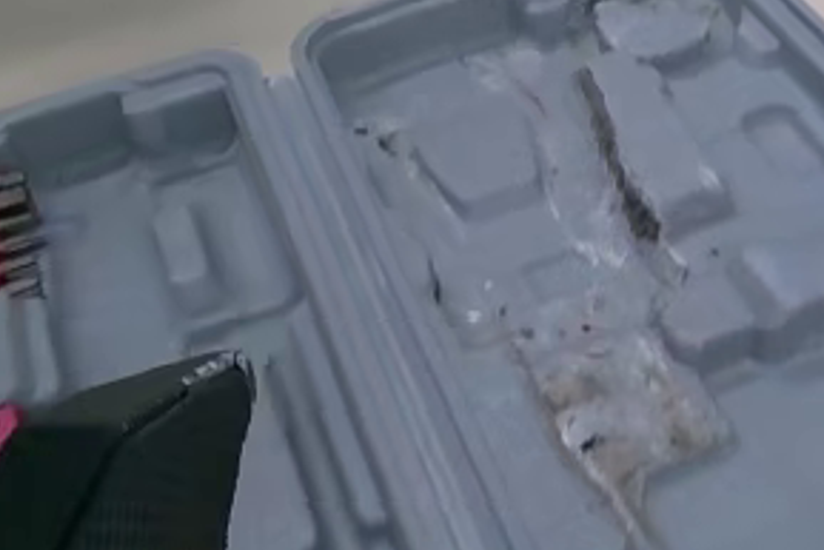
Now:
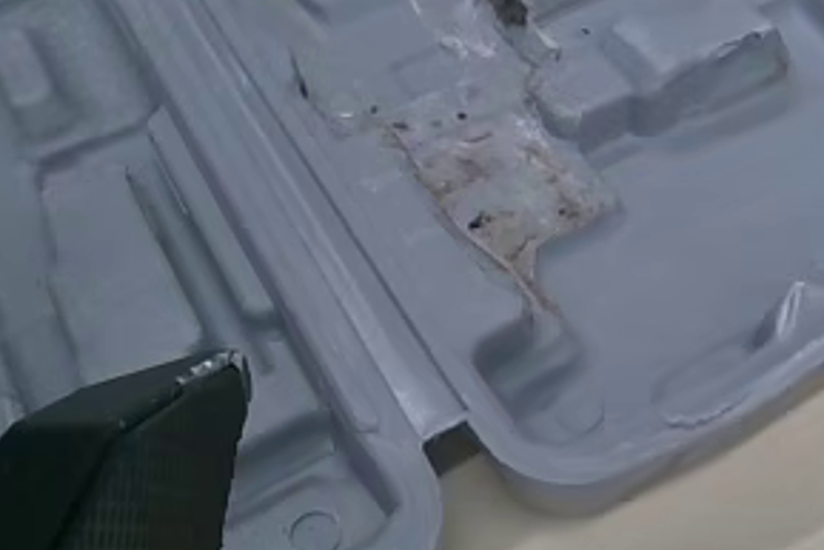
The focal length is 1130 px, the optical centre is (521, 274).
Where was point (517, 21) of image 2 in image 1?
[649, 235]
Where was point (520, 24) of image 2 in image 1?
[651, 238]
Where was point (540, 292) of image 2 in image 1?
[645, 522]
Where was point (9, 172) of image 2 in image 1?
[162, 344]
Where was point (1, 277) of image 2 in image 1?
hidden
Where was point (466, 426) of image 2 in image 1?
out of view
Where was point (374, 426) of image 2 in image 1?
out of view
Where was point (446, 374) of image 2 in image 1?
out of view
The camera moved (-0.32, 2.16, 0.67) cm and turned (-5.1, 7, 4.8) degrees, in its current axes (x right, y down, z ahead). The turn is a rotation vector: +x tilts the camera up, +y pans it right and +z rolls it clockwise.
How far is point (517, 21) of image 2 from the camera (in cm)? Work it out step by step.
Match in image 1: (649, 235)
Lens distortion: small
Without the rotation = (649, 235) rotated by (5.1, -7, -4.8) degrees = (503, 129)
Shift in y = 129 - 21 = 108 px
Pixels from centre = 129 - 274 = -145 px
Depth = (focal length * move down - pixels from centre * move ahead) / shift = (1130 * 2.16 - (-145) * 0.67) / 108 = (2440.8 - (-97.15)) / 108 = 2537.95 / 108 = 23.5 cm
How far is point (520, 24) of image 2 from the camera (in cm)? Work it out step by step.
Match in image 1: (651, 238)
Lens distortion: small
Without the rotation = (651, 238) rotated by (5.1, -7, -4.8) degrees = (505, 132)
Shift in y = 132 - 24 = 108 px
Pixels from centre = 132 - 274 = -142 px
Depth = (focal length * move down - pixels from centre * move ahead) / shift = (1130 * 2.16 - (-142) * 0.67) / 108 = (2440.8 - (-95.14)) / 108 = 2535.94 / 108 = 23.5 cm
